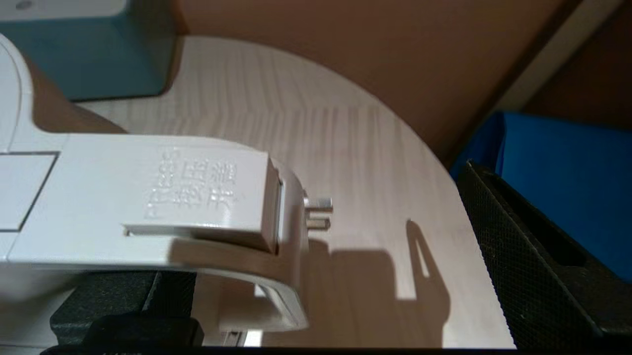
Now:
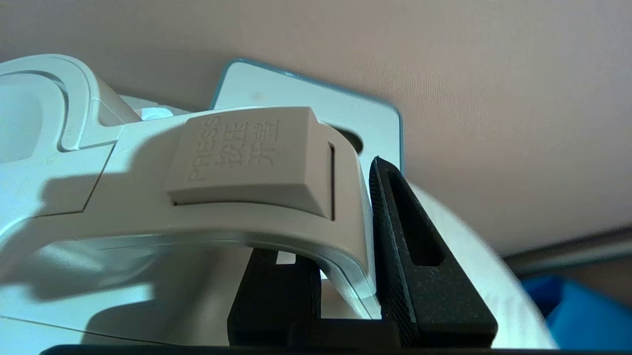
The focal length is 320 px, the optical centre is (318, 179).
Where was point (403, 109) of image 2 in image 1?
out of view
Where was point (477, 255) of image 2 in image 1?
[316, 73]
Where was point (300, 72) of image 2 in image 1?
out of view
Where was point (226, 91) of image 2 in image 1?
out of view
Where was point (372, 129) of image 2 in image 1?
out of view
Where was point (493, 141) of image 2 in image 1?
out of view
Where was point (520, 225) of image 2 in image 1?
[435, 68]
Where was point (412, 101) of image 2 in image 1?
out of view
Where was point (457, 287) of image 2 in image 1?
on the gripper
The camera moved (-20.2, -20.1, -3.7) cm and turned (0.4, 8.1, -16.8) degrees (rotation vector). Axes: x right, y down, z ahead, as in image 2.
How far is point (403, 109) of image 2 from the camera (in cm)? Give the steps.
Match in image 1: out of view, so can't triangulate
Depth ≈ 30.9 cm
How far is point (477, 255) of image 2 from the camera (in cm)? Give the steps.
Match in image 1: (316, 73)
Lens distortion: small
Corrected for the turn = (316, 73) rotated by (-0.4, -8.1, 16.8) degrees = (302, 72)
Shift in y = 72 - 255 = -183 px
Pixels from centre = 72 - 179 = -107 px
Depth = (focal length * move down - pixels from centre * move ahead) / shift = (320 * (-20.1) - (-107) * (-3.7)) / (-183) = (-6432 - 395.9) / (-183) = -6827.9 / (-183) = 37.3 cm
